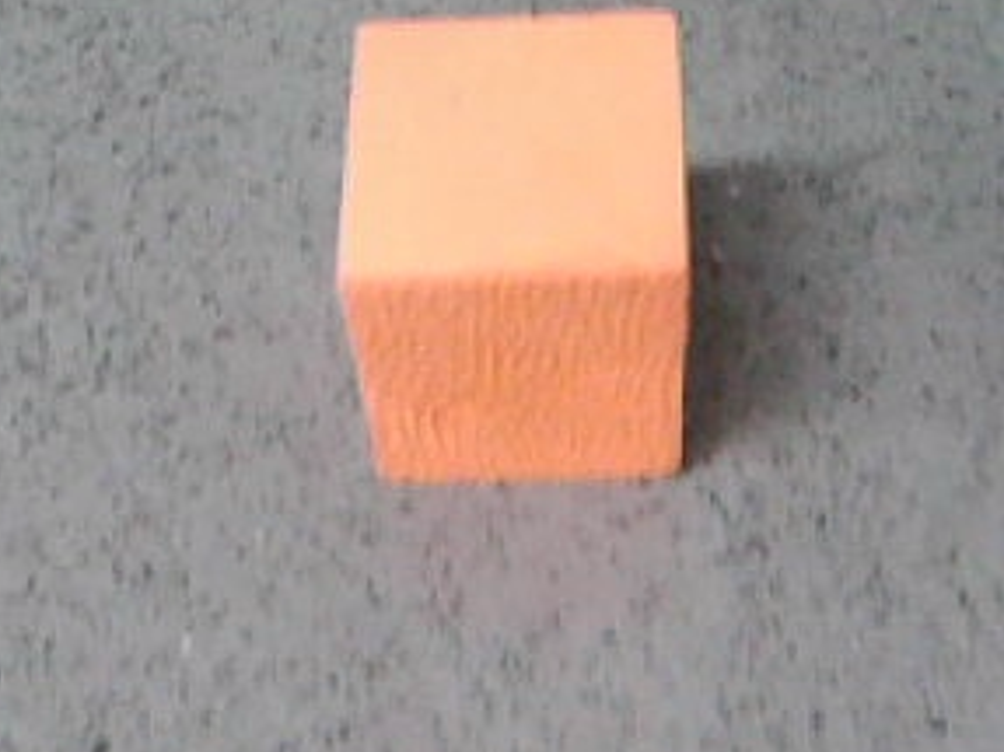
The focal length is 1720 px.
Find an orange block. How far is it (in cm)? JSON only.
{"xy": [515, 201], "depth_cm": 29.5}
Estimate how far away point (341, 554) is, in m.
0.328
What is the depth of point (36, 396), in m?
0.355
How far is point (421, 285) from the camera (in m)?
0.288
